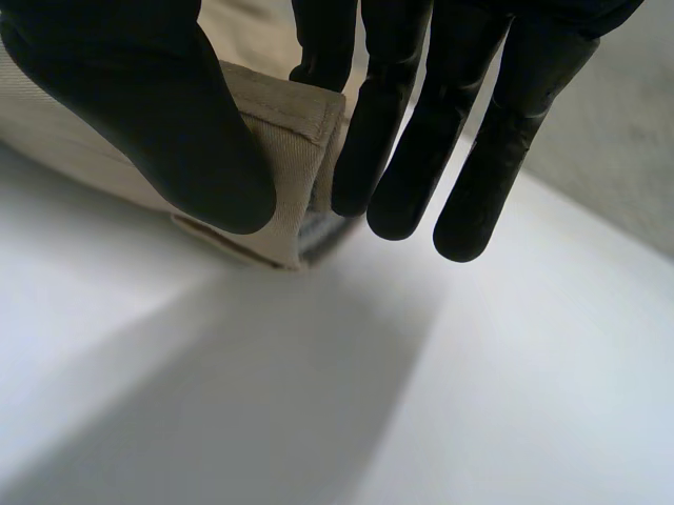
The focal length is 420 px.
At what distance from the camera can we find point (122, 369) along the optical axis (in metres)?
0.210

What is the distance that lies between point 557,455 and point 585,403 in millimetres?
58

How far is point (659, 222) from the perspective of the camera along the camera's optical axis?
52.0 cm

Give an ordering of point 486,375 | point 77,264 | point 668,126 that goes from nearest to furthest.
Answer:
1. point 77,264
2. point 486,375
3. point 668,126

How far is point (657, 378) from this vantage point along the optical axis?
0.354 meters

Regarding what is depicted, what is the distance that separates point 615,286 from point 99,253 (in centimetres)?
46.3

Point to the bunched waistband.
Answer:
(296,169)

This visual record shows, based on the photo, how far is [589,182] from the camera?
540mm

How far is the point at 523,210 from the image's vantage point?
1.495 ft

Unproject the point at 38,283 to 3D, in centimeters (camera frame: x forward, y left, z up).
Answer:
(22.1, 15.9, -1.9)

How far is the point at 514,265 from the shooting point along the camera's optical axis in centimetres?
38.0

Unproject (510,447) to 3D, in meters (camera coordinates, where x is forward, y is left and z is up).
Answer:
(0.260, -0.112, -0.126)

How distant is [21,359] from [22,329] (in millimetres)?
16

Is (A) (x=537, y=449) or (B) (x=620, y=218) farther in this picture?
(B) (x=620, y=218)

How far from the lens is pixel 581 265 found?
418 mm

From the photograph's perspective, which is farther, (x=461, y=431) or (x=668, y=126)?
(x=668, y=126)

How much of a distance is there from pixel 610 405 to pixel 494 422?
0.383ft

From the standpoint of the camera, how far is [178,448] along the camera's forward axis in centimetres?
19.7
